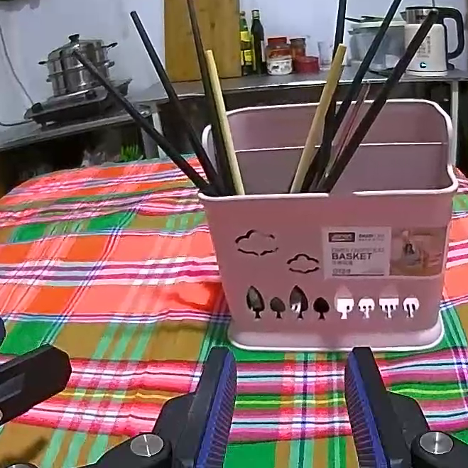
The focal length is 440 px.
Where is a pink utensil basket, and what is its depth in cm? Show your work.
Location: (343, 270)
Endpoints: (209, 226), (449, 224)
Apparent size = sqrt((449 - 209)^2 + (226 - 224)^2) = 240 px
Actual size ≈ 13.4 cm
Depth = focal length * actual size / apparent size = 440 * 13.4 / 240 = 24.6 cm
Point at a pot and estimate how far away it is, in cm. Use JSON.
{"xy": [67, 74], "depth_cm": 133.0}
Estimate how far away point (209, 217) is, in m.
0.246
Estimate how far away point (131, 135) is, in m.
1.367
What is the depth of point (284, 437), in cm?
21.7
